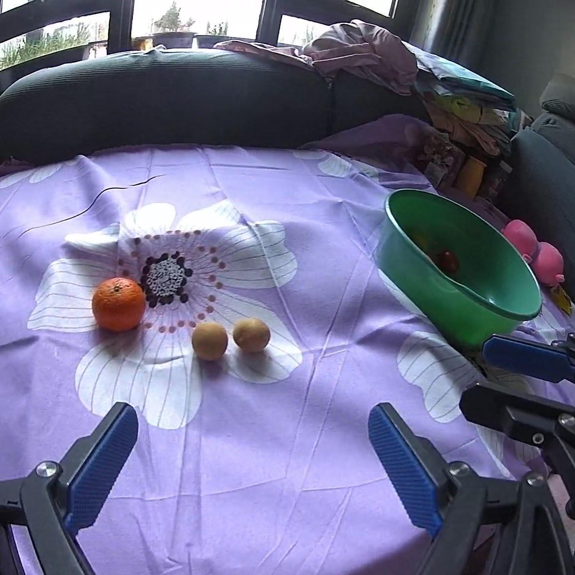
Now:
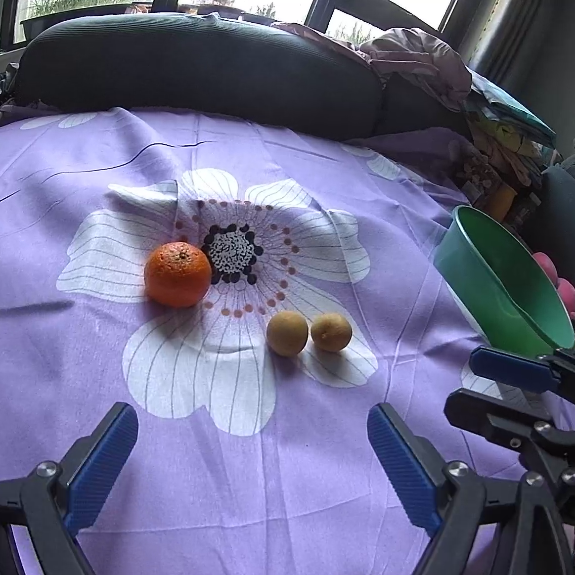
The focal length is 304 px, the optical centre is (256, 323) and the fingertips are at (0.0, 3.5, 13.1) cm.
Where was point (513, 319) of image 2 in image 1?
[452, 294]
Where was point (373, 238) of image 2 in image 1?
[300, 241]
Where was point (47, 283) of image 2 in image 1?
[22, 324]
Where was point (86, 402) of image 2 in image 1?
[47, 407]
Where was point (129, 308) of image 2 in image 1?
[82, 336]
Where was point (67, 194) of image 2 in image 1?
[35, 249]
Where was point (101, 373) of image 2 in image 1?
[58, 386]
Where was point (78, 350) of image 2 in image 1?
[41, 371]
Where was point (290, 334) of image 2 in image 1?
[209, 342]
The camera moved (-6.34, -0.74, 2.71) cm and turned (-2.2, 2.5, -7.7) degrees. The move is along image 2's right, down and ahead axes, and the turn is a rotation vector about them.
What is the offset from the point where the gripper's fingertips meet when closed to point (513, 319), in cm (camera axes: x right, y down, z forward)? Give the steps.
Match in image 1: (452, 294)
Lens distortion: too large to triangulate
Estimated depth ~ 18.1 cm
Right of the camera ~ 20.9 cm
Down from the camera ~ -0.3 cm
From the fingertips = (right, down, depth) - fingertips = (20.9, -0.3, 18.1) - (0.0, 3.5, 13.1) = (20.9, -3.8, 5.0) cm
Would closing now pinch that exact spot? no
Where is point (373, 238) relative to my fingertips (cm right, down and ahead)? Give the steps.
Match in image 1: (300, 241)
Lens distortion: too large to triangulate
Estimated depth ~ 25.0 cm
Right of the camera ~ 10.4 cm
Down from the camera ~ -7.6 cm
From the fingertips = (right, down, depth) - fingertips = (10.4, -7.6, 25.0) - (0.0, 3.5, 13.1) = (10.4, -11.1, 11.9) cm
Would closing now pinch that exact spot? no
